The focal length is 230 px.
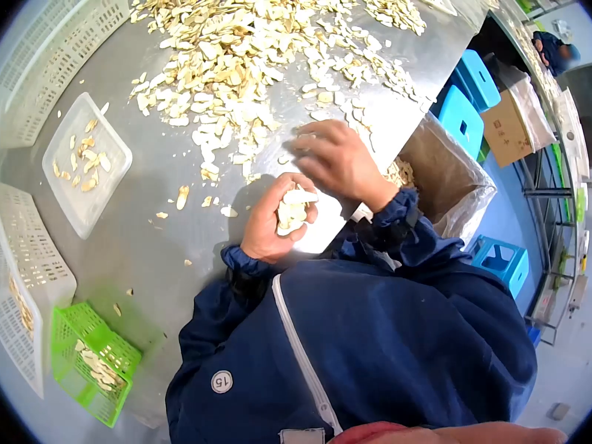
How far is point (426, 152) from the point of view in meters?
0.665

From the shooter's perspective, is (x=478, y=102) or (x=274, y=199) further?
(x=478, y=102)

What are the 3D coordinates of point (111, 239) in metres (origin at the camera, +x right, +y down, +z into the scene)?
(-0.349, 0.036, 0.324)

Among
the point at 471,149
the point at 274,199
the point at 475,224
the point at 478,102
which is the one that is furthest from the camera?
the point at 478,102

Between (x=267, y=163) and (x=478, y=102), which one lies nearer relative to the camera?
(x=267, y=163)

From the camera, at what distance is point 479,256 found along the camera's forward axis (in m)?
1.198

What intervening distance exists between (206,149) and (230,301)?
24.4 centimetres

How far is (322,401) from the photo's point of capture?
145 mm

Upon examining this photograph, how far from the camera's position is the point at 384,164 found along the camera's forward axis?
0.402m

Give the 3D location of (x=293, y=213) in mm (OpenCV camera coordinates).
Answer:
(-4, -11, 304)

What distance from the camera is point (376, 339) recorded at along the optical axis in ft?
0.531

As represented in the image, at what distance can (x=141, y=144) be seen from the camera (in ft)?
1.076

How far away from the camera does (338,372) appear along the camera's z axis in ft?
0.509

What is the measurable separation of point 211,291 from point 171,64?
41.6 cm

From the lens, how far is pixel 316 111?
0.373 m

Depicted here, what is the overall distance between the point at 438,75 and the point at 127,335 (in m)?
0.952

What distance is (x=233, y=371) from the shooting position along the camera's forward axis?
208 mm

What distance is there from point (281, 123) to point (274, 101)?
1.84 inches

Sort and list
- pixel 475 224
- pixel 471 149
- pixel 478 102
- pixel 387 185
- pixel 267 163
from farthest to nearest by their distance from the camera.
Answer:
pixel 478 102
pixel 471 149
pixel 475 224
pixel 267 163
pixel 387 185

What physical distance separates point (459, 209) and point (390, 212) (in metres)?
0.406

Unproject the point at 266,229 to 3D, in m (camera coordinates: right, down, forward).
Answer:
(-0.039, 0.011, 0.304)

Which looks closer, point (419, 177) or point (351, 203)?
point (351, 203)

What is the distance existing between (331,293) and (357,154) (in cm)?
20.2
